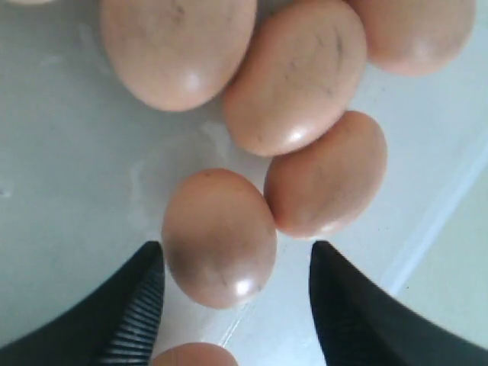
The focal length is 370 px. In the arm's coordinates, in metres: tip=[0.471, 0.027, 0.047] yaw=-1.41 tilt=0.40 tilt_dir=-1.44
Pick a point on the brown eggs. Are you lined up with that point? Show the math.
Brown eggs: at (220, 235)
Where the gripper would land: (236, 260)
Gap right in the image ≈ -0.004 m
Gap up in the image ≈ 0.008 m
Image right, in the arm's axes = (cos(yaw), sin(yaw)) = (cos(-1.41), sin(-1.41)) = (0.160, -0.987)
Image up, in the arm's axes = (-sin(yaw), cos(yaw)) = (0.987, 0.160)
Move = gap right × image right + gap up × image up = -0.004 × (0.160, -0.987) + 0.008 × (0.987, 0.160) = (0.007, 0.005) m
Goal = tip + move = (0.471, 0.027) + (0.007, 0.005) = (0.478, 0.032) m
Distance to move = √(0.007² + 0.005²) = 0.009 m
Lined up (within 0.02 m)? 0.009 < 0.02, so yes
